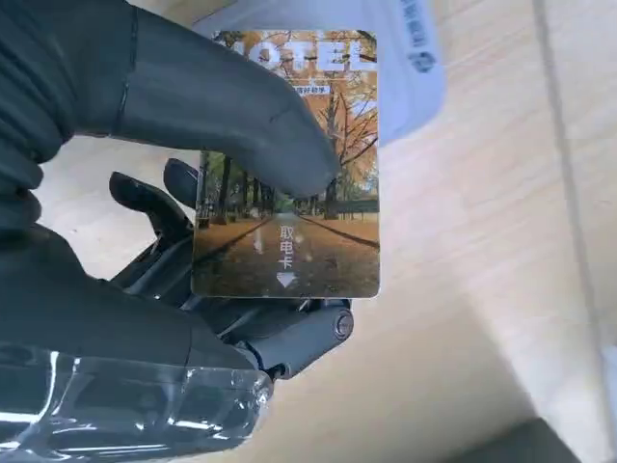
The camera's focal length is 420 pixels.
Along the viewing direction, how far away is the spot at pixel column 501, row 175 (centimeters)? 25.2 cm
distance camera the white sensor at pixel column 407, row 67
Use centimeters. 17.5 cm
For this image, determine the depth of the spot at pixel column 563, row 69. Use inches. 8.8 in
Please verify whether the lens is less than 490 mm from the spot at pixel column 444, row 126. yes
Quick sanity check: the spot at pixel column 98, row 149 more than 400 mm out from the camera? no
